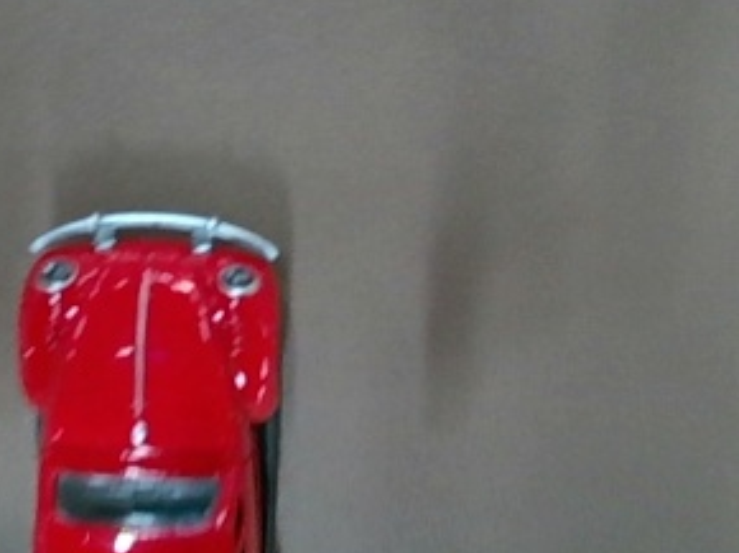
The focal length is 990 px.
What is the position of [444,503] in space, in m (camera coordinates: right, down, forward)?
(0.014, 0.043, 0.194)

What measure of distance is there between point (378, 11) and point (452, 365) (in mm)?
66

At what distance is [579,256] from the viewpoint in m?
0.185

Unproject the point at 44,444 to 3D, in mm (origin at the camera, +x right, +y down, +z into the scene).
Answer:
(-52, 27, 155)

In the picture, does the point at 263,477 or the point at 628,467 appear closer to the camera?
the point at 263,477

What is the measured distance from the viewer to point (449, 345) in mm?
187

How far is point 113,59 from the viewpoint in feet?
0.552

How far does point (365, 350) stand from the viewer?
0.185m

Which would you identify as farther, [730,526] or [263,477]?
[730,526]

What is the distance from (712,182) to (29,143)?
0.399 feet

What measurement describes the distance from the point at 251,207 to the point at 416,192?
30 millimetres

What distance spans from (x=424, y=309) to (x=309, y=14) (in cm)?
5.7

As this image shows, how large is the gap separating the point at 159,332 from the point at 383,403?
52 mm

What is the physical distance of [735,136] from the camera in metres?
0.183

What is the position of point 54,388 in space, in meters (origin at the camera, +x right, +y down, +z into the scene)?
(-0.050, 0.018, 0.154)

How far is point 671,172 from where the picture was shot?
0.602 feet

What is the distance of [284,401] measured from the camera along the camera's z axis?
0.186 metres

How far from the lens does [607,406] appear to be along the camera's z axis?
19.3 cm

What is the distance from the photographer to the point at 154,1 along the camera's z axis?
0.547 feet

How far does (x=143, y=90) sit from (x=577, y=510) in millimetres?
113

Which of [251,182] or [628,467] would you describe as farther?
[628,467]
